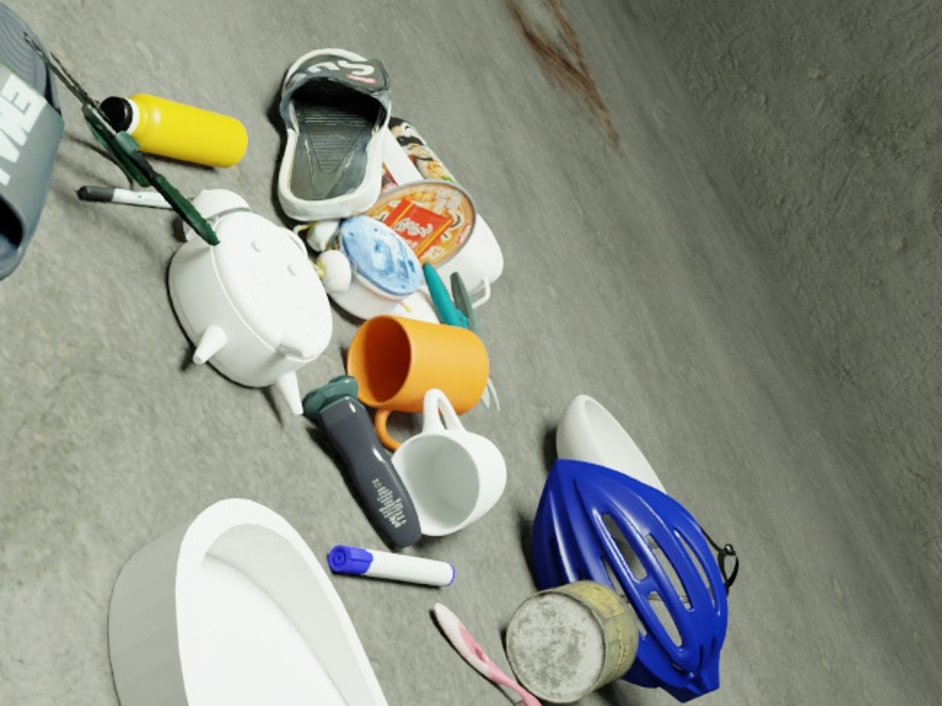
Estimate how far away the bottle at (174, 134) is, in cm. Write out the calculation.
Edge pixels: (101, 110), (247, 150)
Real size ≈ 11.9 cm
Size in pixels = √((247 − 101)² + (150 − 110)²) = 151 px
Focal length ≈ 1330 px
Distance from the camera = focal length × real size / size in pixels = 1330 × 11.9 / 151 = 104.8 cm
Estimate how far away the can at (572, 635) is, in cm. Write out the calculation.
Edge pixels: (503, 642), (639, 642)
Real size ≈ 11.3 cm
Size in pixels = 639 − 503 = 136 px
Distance from the camera = focal length × real size / size in pixels = 1330 × 11.3 / 136 = 110.5 cm
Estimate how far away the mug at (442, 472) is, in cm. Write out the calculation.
Edge pixels: (438, 390), (431, 537)
Real size ≈ 12.1 cm
Size in pixels = √((438 − 431)² + (537 − 390)²) = 147 px
Distance from the camera = focal length × real size / size in pixels = 1330 × 12.1 / 147 = 109.5 cm
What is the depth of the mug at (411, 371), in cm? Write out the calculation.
Edge pixels: (358, 397), (477, 336)
Real size ≈ 11.4 cm
Size in pixels = √((477 − 358)² + (397 − 336)²) = 134 px
Distance from the camera = focal length × real size / size in pixels = 1330 × 11.4 / 134 = 113.1 cm
